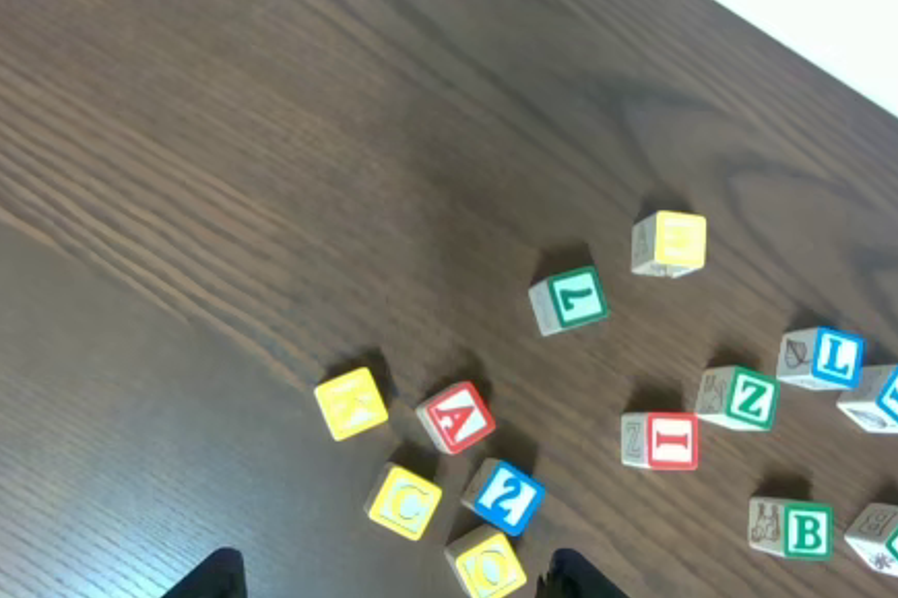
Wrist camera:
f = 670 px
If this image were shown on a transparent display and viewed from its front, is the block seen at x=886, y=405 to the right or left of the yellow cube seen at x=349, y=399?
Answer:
right
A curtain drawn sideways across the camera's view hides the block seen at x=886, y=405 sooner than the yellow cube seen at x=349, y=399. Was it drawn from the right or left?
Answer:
right
